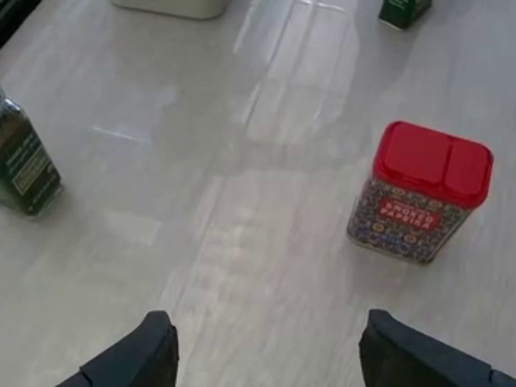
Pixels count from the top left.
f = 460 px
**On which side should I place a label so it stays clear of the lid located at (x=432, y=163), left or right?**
left

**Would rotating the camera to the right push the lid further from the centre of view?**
no

